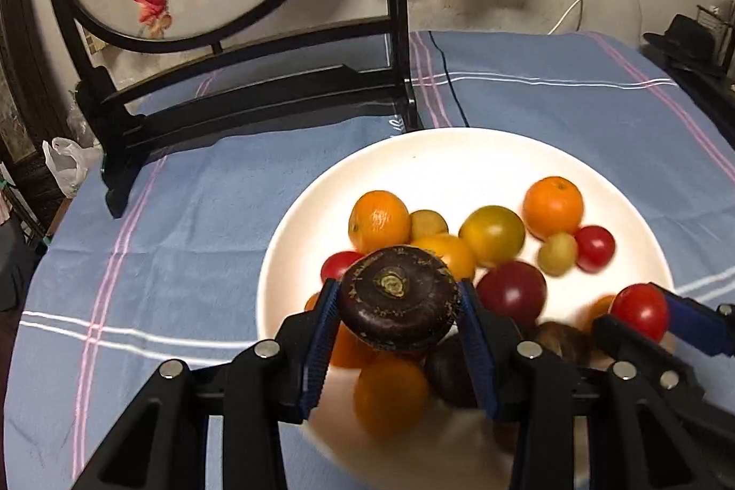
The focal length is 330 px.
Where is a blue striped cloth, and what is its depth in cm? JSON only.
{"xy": [162, 229], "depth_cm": 24.5}
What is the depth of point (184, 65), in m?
0.251
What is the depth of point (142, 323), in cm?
18.5
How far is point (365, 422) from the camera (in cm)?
12.5
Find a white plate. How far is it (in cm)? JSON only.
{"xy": [455, 160], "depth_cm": 25.5}
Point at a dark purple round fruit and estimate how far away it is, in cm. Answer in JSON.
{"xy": [399, 304], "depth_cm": 10.5}
